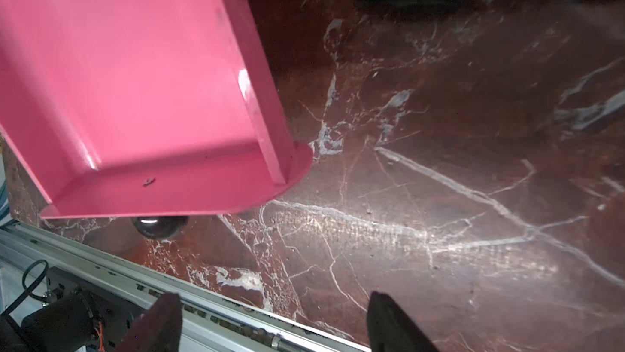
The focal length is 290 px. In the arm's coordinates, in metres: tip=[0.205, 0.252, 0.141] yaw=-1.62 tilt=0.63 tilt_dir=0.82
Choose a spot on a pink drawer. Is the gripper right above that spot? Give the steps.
Pink drawer: pixel (113, 46)
Spot straight below the gripper: (359, 208)
Offset right in the picture ≈ -0.102 m
Offset up in the picture ≈ 0.092 m
Picture right, in the arm's axes = (cos(yaw), sin(yaw)) = (cos(-1.62), sin(-1.62)) = (-0.049, -0.999)
Picture up, in the arm's axes = (-sin(yaw), cos(yaw)) = (0.999, -0.049)
Move = offset right · picture right + offset up · picture up = -0.102 · (-0.049, -0.999) + 0.092 · (0.999, -0.049) = (0.097, 0.097) m
Target = tip + move = (0.205, 0.252) + (0.097, 0.097) = (0.302, 0.349) m
Distance to move = √(0.097² + 0.097²) = 0.137 m
Lined up (within 0.02 m)? 0.137 ≥ 0.02, so no
